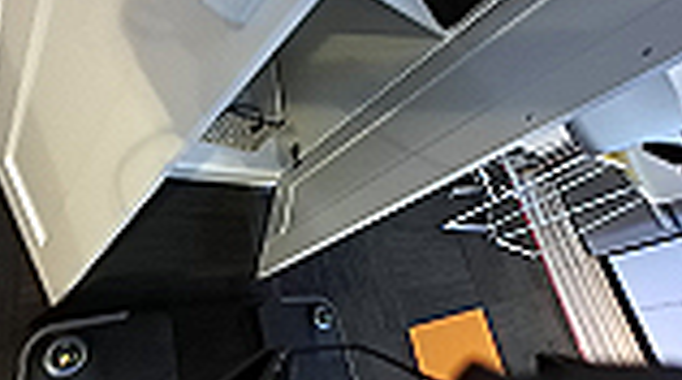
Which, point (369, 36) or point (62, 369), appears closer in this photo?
point (62, 369)

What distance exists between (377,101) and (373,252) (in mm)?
763

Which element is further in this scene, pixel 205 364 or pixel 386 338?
pixel 386 338

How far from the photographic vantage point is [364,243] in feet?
5.251

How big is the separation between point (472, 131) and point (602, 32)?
24.1cm

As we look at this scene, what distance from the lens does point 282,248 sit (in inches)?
43.16

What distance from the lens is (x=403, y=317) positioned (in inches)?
61.60

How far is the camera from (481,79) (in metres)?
0.759

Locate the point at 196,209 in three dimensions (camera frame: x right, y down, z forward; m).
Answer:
(-0.437, 0.059, 1.170)

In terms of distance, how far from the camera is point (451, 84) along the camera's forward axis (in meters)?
0.827

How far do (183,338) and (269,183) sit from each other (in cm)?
68.3

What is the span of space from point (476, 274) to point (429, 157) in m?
1.523

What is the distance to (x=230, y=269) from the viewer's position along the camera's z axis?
1.161m

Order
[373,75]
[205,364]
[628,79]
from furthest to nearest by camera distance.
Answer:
[373,75]
[205,364]
[628,79]

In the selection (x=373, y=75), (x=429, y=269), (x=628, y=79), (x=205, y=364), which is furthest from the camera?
(x=429, y=269)

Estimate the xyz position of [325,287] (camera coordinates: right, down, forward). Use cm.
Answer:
(-5.3, 34.6, 137.2)

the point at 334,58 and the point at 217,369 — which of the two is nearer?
the point at 217,369

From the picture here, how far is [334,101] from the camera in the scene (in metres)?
1.177

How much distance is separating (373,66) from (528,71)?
0.473 metres

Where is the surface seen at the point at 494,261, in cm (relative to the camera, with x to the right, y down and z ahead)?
(91.1, 42.4, 229.3)

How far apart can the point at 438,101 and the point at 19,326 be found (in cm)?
99.2

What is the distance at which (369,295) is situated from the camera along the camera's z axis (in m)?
1.492

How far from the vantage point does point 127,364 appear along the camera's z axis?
65.2cm
